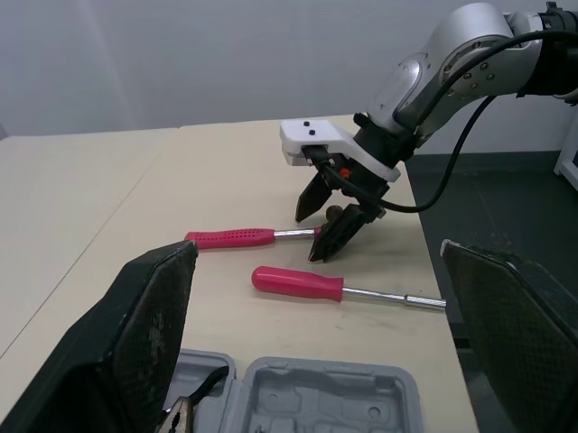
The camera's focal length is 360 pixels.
(1) Ignore everything else; how wide is the pink handle @ (274, 280)? Measure in cm. No need to be exact.
Solution: 2 centimetres
(2) In this picture, how far from the camera is the pink handle @ (274, 280)? Measure in cm. No need to be exact.
Solution: 32 centimetres
(3) From end to end, how long is the pink handle @ (274, 280)? Measure in cm. No need to be exact.
Solution: 8 centimetres
